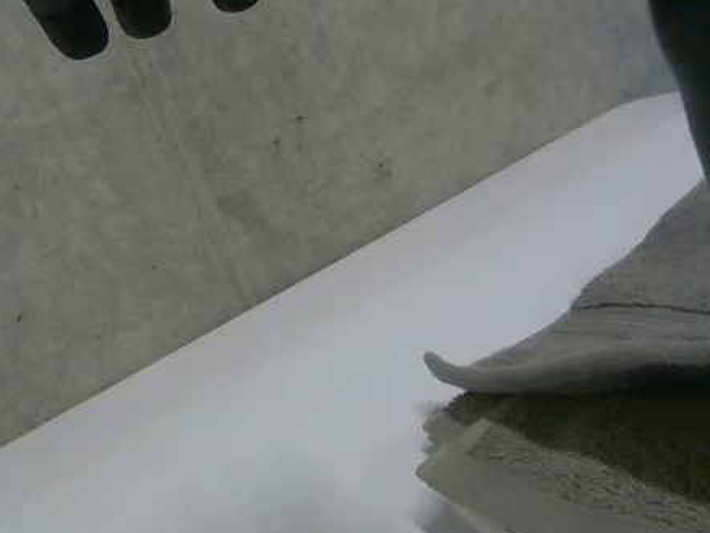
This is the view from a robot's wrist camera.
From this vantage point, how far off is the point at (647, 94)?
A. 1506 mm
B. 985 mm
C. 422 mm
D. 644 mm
B. 985 mm
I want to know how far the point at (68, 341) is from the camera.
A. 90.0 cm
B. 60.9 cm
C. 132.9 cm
B. 60.9 cm
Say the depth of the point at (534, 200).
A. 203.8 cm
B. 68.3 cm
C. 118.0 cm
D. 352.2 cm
B. 68.3 cm
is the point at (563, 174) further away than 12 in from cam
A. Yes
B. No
A. Yes
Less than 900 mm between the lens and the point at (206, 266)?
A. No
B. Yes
B. Yes
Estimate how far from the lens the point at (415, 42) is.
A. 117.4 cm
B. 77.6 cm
B. 77.6 cm
